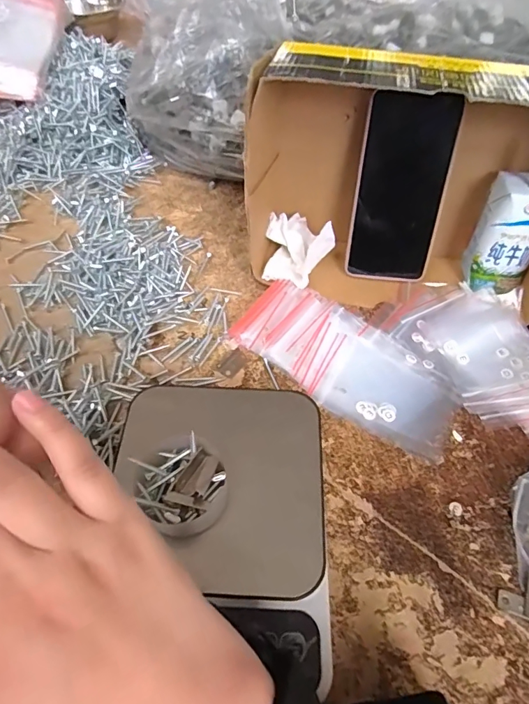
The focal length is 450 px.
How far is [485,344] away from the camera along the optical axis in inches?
15.81

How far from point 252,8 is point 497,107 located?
0.227m

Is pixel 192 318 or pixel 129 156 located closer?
pixel 192 318

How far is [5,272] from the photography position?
1.469 feet

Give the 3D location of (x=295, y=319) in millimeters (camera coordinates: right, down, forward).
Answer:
(27, -28, 393)

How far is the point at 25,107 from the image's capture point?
21.37 inches

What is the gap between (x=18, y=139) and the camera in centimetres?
52.7

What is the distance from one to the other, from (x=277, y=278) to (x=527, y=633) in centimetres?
32.9

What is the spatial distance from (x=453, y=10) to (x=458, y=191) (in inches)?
10.29

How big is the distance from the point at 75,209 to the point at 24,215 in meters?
0.058

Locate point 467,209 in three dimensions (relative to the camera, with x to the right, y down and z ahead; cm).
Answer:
(19.8, -13.9, 43.8)

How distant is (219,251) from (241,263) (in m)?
0.030

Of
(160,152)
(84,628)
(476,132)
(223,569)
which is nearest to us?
(84,628)

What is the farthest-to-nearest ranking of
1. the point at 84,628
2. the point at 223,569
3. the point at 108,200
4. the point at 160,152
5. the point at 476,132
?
the point at 160,152 > the point at 108,200 > the point at 476,132 > the point at 223,569 > the point at 84,628

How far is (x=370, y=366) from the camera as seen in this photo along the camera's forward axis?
0.386 metres

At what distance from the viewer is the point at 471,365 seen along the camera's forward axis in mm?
392

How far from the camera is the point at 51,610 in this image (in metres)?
0.143

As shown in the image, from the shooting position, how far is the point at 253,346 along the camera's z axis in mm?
389

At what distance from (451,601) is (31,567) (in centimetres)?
25.9

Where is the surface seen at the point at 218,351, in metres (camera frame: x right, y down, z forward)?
(-0.041, 0.000, 0.401)

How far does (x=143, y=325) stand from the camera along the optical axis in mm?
410

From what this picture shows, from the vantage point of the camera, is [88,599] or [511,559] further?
[511,559]
